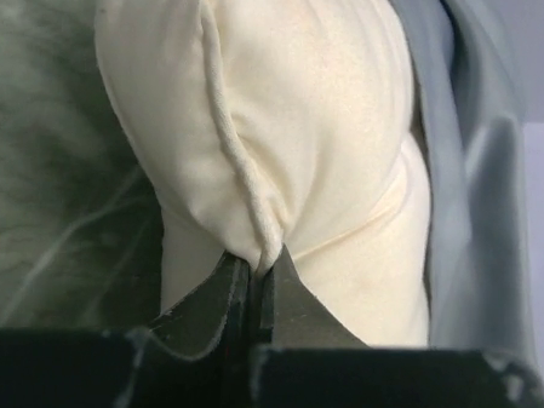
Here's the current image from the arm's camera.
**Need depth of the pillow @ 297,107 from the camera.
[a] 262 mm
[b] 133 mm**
b

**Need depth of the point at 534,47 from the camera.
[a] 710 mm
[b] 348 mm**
a

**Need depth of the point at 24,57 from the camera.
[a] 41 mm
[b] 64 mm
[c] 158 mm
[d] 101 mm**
c

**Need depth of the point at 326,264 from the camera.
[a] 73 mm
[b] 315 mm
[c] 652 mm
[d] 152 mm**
d

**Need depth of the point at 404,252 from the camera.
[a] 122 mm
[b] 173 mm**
b

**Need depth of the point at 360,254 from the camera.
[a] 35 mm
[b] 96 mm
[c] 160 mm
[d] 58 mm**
c

